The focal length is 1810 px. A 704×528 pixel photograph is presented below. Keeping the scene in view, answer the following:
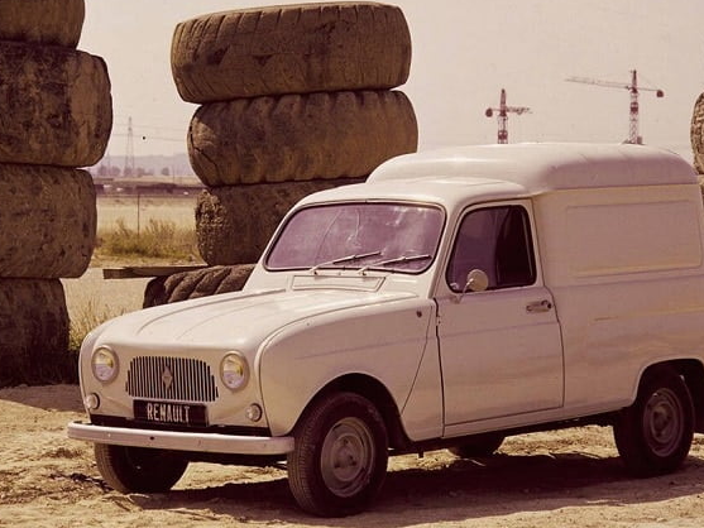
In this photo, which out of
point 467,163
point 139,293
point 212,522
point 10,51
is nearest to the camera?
point 212,522

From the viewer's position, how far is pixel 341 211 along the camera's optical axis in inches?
395

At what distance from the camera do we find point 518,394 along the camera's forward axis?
951 centimetres

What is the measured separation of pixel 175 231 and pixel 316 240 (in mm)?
31931

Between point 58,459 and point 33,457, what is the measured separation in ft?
0.48

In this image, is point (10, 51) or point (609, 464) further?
point (10, 51)

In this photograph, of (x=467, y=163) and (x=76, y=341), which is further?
(x=76, y=341)

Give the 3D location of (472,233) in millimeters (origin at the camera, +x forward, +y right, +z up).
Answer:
(9621, 639, 165)

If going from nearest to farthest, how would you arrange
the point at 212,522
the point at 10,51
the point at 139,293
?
1. the point at 212,522
2. the point at 10,51
3. the point at 139,293

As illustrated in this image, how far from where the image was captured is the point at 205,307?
936 centimetres

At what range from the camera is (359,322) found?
875 cm

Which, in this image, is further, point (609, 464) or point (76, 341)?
point (76, 341)

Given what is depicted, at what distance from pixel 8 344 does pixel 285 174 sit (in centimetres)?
321

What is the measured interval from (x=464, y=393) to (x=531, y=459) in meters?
2.25

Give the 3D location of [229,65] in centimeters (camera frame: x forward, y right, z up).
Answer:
(1595, -108, 175)

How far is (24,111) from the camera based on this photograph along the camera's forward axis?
13718mm

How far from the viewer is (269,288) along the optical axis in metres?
9.96

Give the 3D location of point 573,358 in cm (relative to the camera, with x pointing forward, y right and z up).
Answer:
(981, 120, -51)

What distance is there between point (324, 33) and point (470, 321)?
272 inches

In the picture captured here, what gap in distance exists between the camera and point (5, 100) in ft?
44.7

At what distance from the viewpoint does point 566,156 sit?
10158 mm

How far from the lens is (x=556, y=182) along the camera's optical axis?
9970mm

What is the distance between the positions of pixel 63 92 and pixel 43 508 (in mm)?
5465
